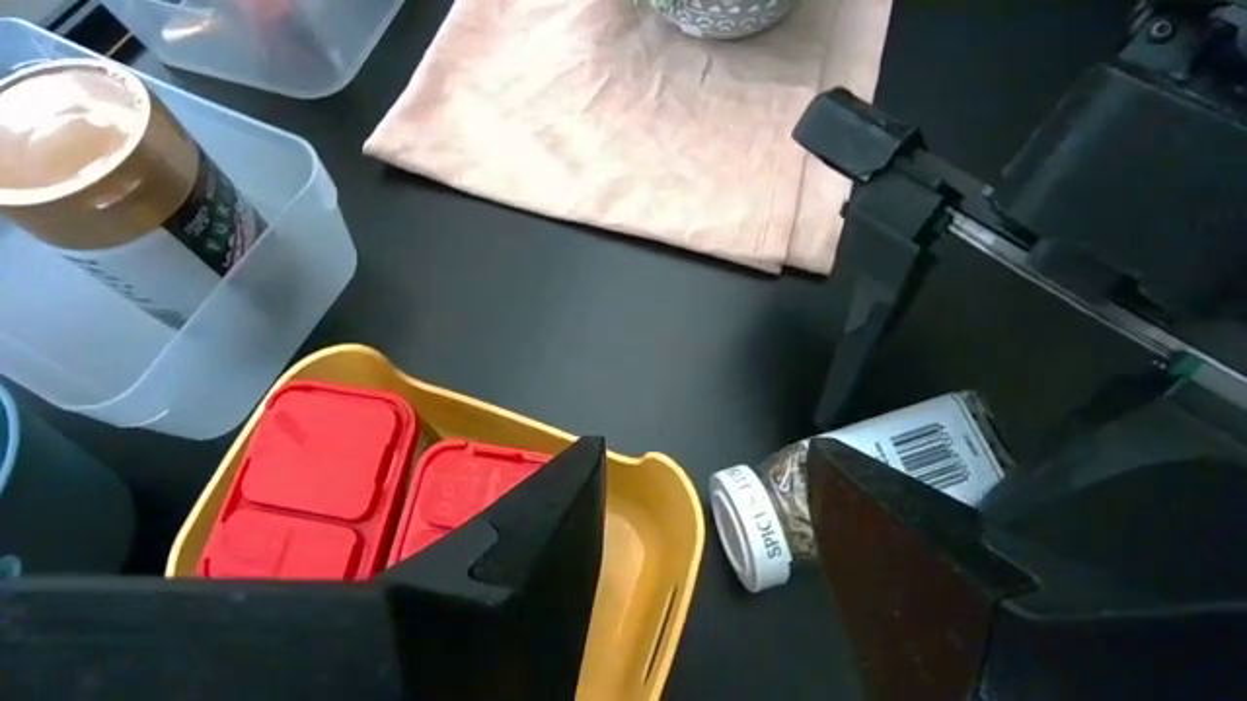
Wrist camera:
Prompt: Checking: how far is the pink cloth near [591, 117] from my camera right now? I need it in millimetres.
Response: 337 millimetres.

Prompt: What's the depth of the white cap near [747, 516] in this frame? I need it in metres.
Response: 0.215 metres.

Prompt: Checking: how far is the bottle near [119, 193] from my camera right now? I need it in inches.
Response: 7.5 inches.

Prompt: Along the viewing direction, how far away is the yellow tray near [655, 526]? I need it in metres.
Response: 0.244 metres.

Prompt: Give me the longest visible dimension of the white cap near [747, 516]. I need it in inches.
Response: 1.7 inches.

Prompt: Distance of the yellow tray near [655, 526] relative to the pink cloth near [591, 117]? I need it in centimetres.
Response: 21.7 centimetres.

